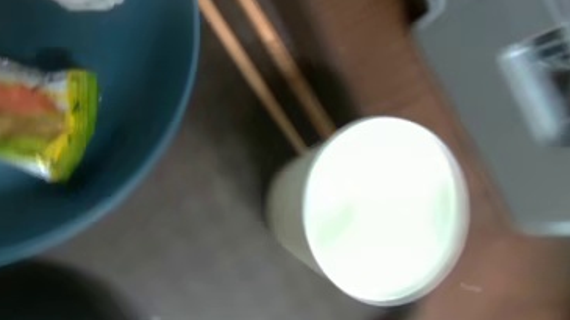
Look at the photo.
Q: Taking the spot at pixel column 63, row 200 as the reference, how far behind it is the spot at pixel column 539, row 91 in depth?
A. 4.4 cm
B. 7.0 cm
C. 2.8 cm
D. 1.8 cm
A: A
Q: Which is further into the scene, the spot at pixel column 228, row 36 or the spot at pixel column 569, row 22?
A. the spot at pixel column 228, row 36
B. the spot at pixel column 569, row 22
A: A
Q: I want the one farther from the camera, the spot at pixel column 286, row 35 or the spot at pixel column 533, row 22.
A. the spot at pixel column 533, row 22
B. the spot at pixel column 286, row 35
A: B
